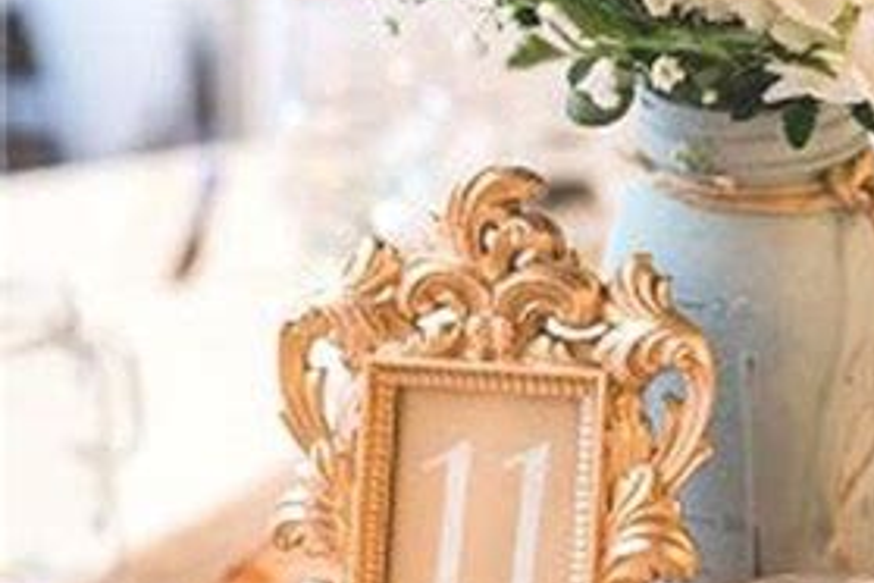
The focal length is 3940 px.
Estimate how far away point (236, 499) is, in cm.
131.7
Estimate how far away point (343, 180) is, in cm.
150.2
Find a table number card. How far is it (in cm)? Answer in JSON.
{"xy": [487, 506], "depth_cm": 102.5}
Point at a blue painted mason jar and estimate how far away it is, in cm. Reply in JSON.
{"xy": [784, 340], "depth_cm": 106.2}
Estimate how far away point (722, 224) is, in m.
1.06
